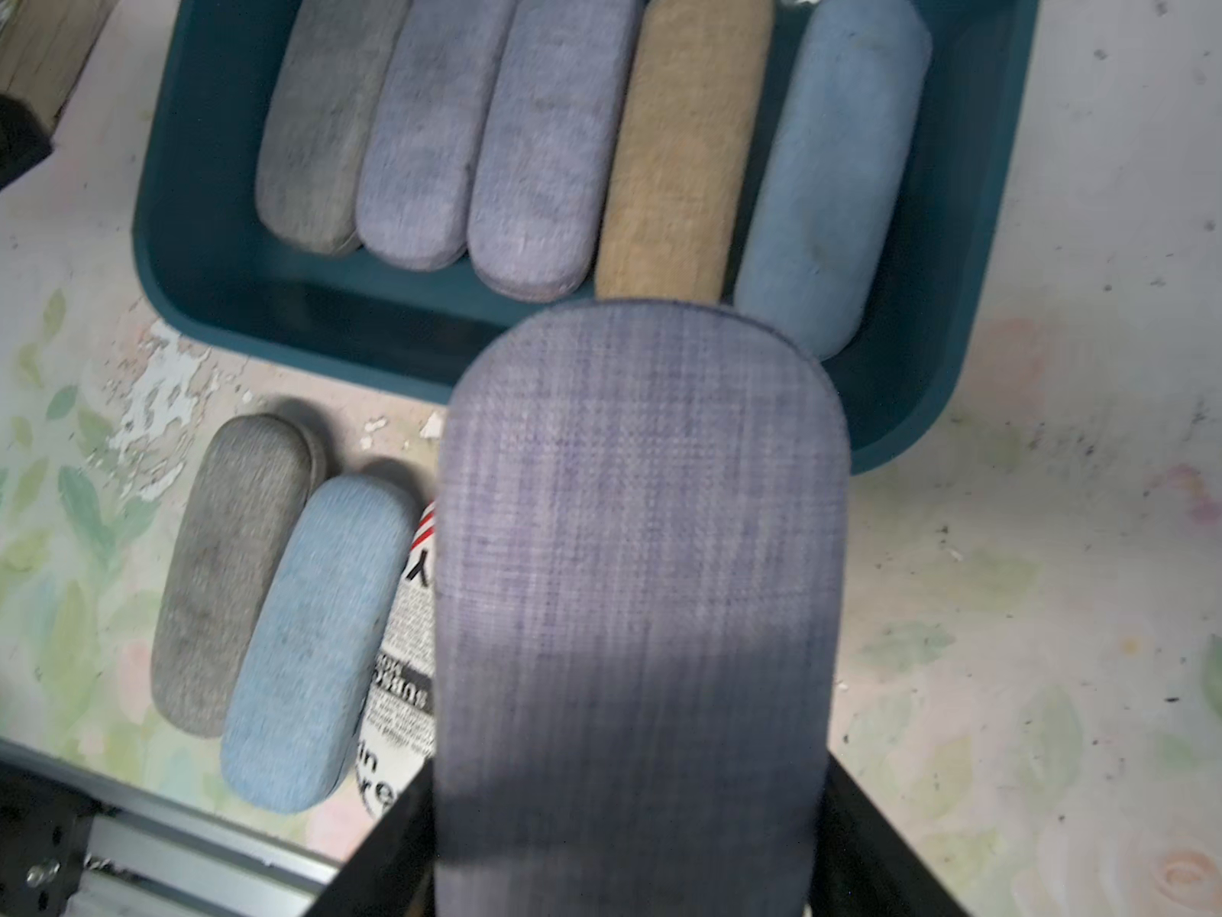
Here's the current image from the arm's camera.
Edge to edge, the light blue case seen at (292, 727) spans 6.1 cm.
